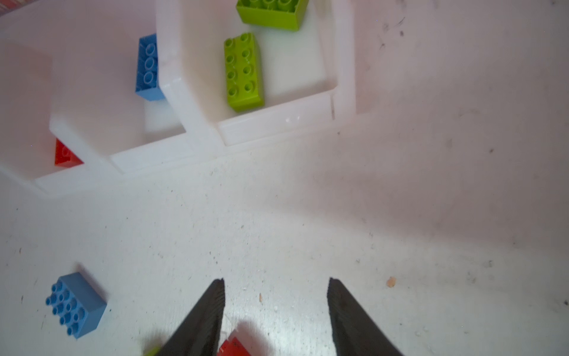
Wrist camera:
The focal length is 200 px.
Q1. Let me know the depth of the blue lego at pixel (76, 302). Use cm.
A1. 22.5

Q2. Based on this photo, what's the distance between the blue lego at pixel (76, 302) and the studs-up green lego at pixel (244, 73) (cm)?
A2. 29.9

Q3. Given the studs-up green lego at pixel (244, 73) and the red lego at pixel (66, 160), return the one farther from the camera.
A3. red lego

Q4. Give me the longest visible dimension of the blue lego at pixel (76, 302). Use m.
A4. 0.068

